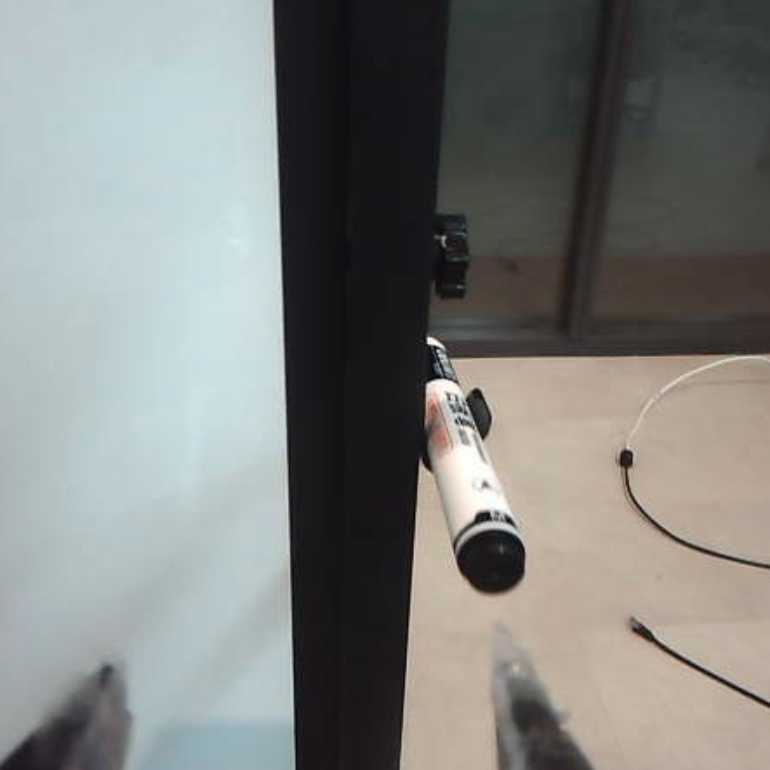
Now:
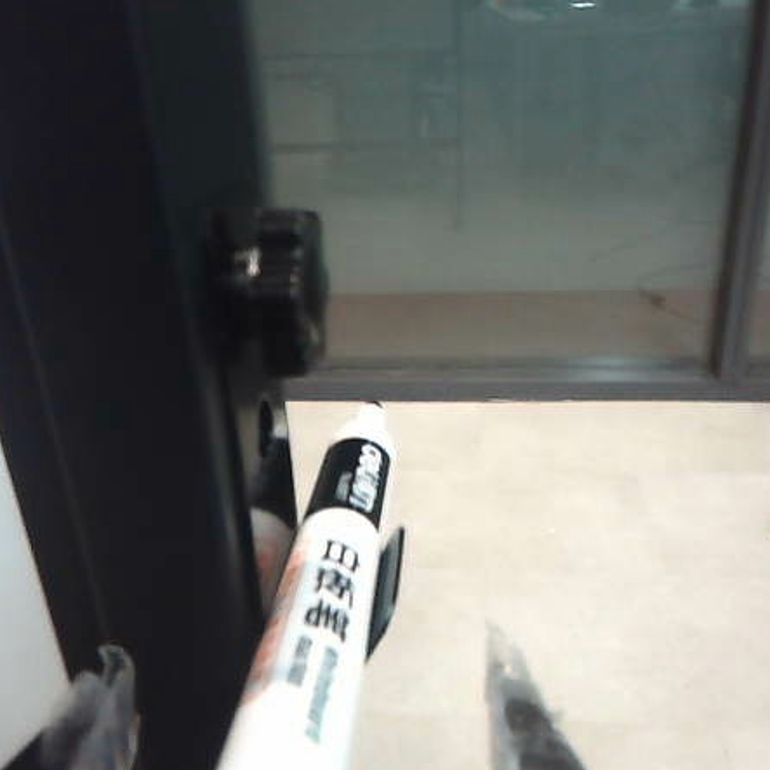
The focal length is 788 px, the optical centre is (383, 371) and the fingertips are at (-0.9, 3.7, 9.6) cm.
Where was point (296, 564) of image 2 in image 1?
[433, 403]
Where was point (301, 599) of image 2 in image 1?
[449, 416]
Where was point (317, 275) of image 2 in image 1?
[463, 247]
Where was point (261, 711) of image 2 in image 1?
[457, 455]
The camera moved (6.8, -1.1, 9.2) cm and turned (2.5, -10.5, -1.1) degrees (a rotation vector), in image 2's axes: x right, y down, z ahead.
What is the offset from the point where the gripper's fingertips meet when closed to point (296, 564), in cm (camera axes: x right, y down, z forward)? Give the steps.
In image 1: (433, 403)
Lens distortion: small
Without the rotation = (433, 403) rotated by (-2.5, 10.5, 1.1) degrees = (581, 441)
Disparity in x = 581 - 296 = 285 px
Pixels from centre = 581 - 383 = 198 px
Depth = (focal length * move right - pixels from centre * move ahead) / disparity = (788 * 6.8 - 198 * 9.2) / 285 = (5358.4 - 1821.6) / 285 = 3536.8 / 285 = 12.4 cm
Right of the camera = (x - centre x) * depth / focal length = (296 - 383) * 12.4 / 788 = -1.4 cm
Down from the camera = (y - centre y) * depth / focal length = (564 - 371) * 12.4 / 788 = 3.0 cm
From the fingertips = (right, down, depth) - fingertips = (-1.4, 3.0, 12.4) - (-0.9, 3.7, 9.6) = (-0.5, -0.7, 2.8) cm
Is that point where the fingertips would close? no
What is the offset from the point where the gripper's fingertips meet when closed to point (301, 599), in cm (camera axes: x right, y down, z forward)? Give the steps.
In image 1: (449, 416)
Lens distortion: small
Without the rotation = (449, 416) rotated by (-2.5, 10.5, 1.1) degrees = (598, 455)
Disparity in x = 598 - 301 = 297 px
Pixels from centre = 598 - 383 = 215 px
Depth = (focal length * move right - pixels from centre * move ahead) / disparity = (788 * 6.8 - 215 * 9.2) / 297 = (5358.4 - 1978) / 297 = 3380.4 / 297 = 11.4 cm
Right of the camera = (x - centre x) * depth / focal length = (301 - 383) * 11.4 / 788 = -1.2 cm
Down from the camera = (y - centre y) * depth / focal length = (599 - 371) * 11.4 / 788 = 3.3 cm
From the fingertips = (right, down, depth) - fingertips = (-1.2, 3.3, 11.4) - (-0.9, 3.7, 9.6) = (-0.3, -0.4, 1.8) cm
Is that point where the fingertips would close? no
